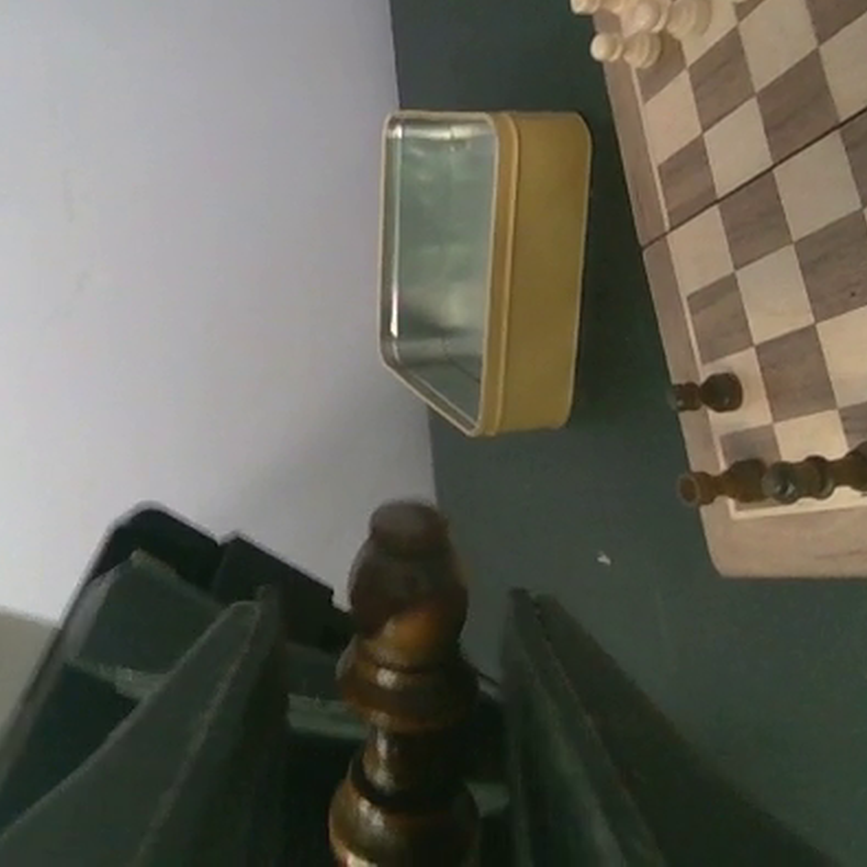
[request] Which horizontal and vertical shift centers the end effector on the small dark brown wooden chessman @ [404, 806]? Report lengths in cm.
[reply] right by 0.1 and down by 1.3
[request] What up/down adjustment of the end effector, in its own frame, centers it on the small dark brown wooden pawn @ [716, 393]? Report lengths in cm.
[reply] down by 8.9
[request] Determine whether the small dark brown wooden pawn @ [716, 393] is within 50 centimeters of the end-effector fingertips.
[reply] Yes
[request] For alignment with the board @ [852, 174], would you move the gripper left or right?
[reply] right
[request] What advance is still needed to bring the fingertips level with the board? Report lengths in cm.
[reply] 20.2
